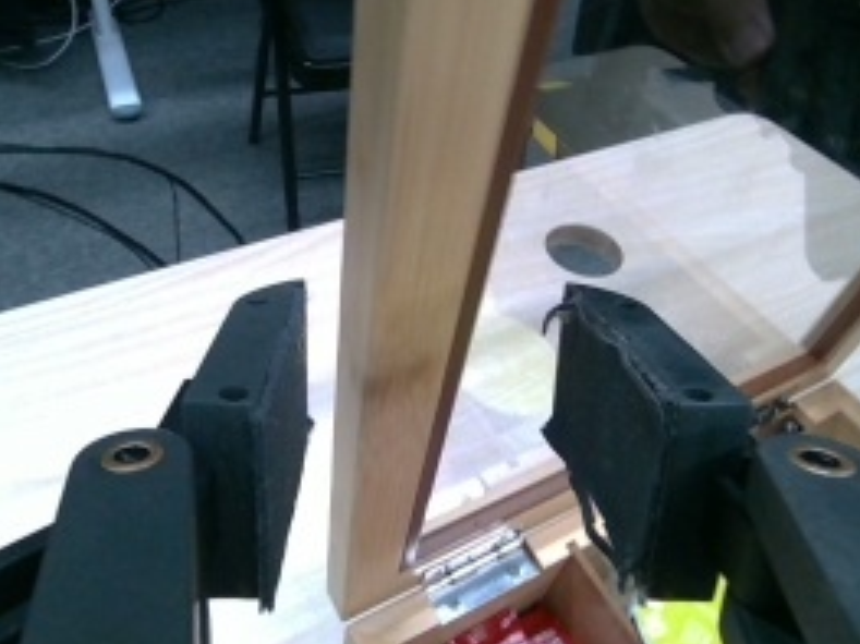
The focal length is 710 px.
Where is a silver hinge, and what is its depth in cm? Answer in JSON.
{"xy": [495, 563], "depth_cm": 23.2}
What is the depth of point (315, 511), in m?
0.319
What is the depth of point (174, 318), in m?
0.391
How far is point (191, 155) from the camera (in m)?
1.526
